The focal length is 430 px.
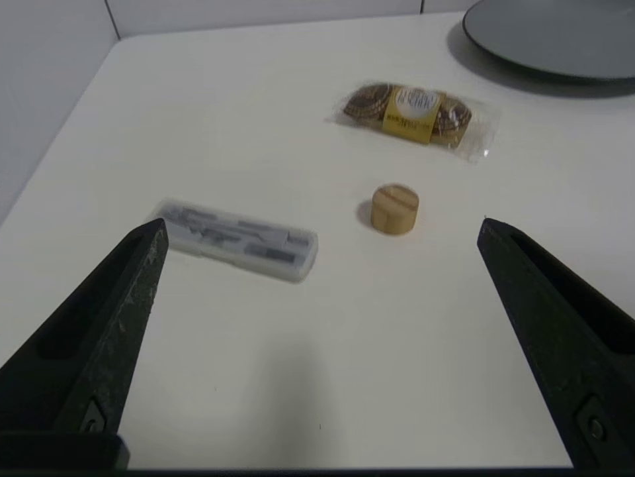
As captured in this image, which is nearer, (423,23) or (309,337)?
(309,337)

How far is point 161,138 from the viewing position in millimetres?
395

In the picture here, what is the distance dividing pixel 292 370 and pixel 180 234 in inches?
4.92

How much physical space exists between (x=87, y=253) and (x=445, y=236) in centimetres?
26.1

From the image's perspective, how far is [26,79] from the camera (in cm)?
36.5

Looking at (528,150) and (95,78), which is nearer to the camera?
(528,150)

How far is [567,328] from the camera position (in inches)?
3.43

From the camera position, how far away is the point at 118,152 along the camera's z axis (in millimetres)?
384

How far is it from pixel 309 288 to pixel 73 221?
0.659 ft

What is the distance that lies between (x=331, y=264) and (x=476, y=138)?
177 mm

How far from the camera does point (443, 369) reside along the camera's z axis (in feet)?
0.799

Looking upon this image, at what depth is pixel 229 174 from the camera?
35.7 cm

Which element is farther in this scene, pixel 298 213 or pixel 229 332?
pixel 298 213

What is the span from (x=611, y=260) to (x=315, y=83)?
304 mm

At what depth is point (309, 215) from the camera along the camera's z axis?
0.322m

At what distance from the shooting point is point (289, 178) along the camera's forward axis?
0.350m

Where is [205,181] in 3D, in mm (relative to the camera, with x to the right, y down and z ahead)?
(-95, -48, 353)

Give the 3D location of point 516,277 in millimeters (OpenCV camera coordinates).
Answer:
(47, 9, 106)

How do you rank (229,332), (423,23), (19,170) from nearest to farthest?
(229,332) < (19,170) < (423,23)

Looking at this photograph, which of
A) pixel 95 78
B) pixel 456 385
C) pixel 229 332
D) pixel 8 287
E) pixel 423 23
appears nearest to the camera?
pixel 456 385

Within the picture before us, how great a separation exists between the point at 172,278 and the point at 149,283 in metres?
0.193

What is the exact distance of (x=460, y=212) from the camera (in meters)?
0.320

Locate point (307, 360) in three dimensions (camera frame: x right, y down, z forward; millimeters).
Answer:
(-6, 71, 248)
